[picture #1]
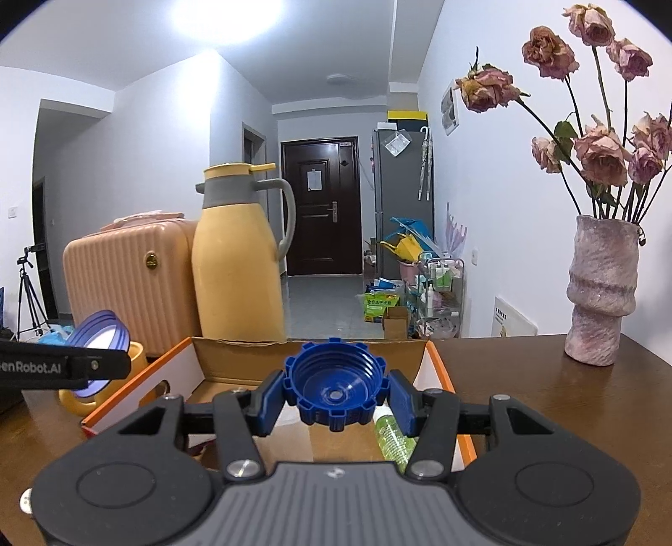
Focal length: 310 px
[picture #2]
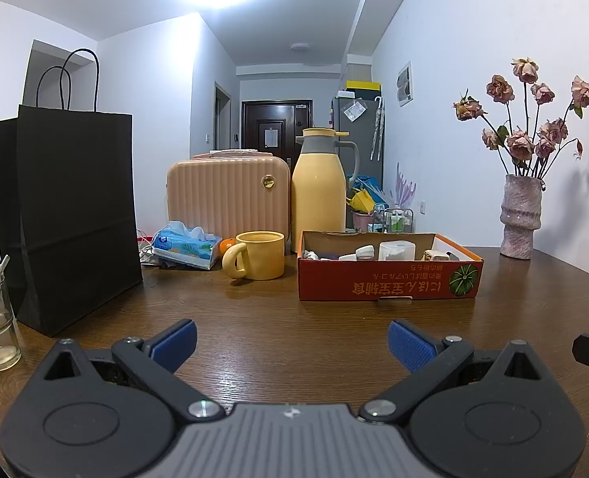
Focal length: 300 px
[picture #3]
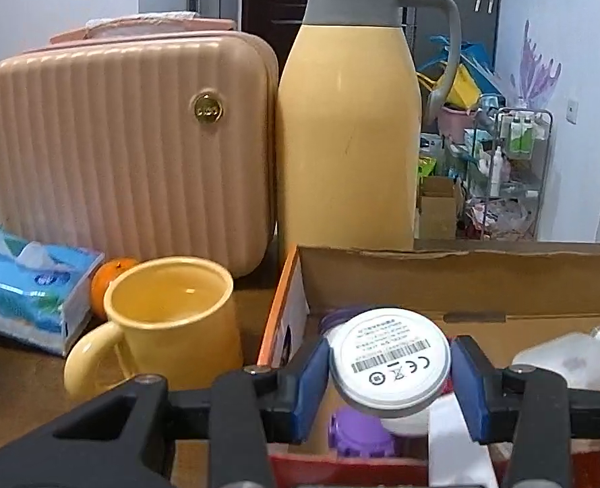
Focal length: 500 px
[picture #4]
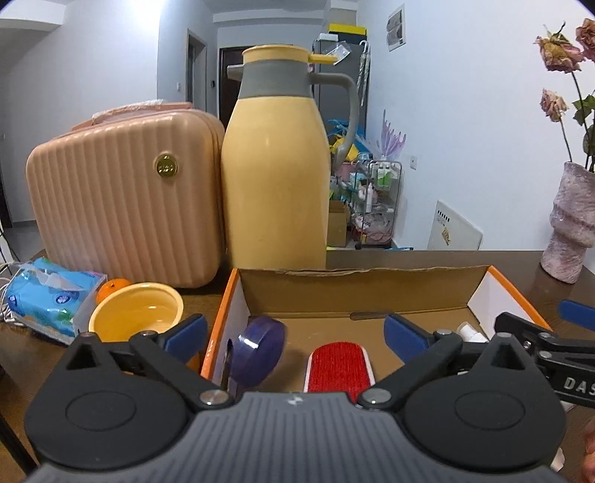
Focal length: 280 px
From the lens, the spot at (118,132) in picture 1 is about 2348 millimetres away.
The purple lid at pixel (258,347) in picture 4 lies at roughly 199 millimetres from the camera.
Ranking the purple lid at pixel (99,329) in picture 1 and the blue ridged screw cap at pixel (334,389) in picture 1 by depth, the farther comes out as the purple lid.
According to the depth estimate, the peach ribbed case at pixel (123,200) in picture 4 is 286 millimetres from the camera.
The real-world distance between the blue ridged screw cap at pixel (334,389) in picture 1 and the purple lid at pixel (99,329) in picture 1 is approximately 181 millimetres.
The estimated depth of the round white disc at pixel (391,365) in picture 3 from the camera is 137 millimetres.
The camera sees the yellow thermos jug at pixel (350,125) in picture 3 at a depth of 422 millimetres.
